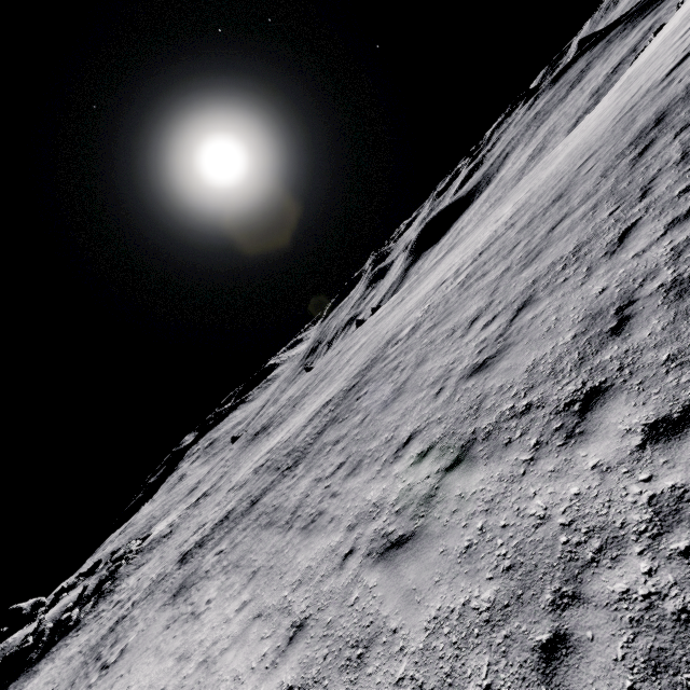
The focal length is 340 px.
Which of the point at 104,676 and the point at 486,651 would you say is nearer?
the point at 486,651

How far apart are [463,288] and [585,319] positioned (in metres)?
8.65

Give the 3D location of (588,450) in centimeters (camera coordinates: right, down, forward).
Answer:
(275, 119, 390)

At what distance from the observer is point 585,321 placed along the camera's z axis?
18.4 feet

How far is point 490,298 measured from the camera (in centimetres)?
1038

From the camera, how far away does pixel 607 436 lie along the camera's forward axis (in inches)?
151

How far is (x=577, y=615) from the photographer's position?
2.83 meters

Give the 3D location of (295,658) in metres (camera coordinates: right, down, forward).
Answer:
(-0.75, 4.81, 5.30)

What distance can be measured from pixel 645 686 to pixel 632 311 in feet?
14.2

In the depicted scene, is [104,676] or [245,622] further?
[104,676]

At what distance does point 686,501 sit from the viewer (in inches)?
110

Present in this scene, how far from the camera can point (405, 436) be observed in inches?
320

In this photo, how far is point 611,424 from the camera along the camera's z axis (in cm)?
389

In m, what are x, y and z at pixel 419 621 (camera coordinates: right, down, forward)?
(0.87, 3.20, 4.00)

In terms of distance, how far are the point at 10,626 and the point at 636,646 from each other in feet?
192

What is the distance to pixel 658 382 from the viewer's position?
12.4 feet

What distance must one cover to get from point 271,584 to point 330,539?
6.86ft

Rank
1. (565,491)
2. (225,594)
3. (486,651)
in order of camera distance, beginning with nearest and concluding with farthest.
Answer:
1. (486,651)
2. (565,491)
3. (225,594)

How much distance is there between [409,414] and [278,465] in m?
11.6

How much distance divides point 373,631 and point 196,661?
5.84 metres

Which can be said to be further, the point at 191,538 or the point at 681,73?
the point at 191,538

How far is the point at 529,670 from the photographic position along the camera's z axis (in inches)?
111

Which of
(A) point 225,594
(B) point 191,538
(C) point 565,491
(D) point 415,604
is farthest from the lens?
(B) point 191,538
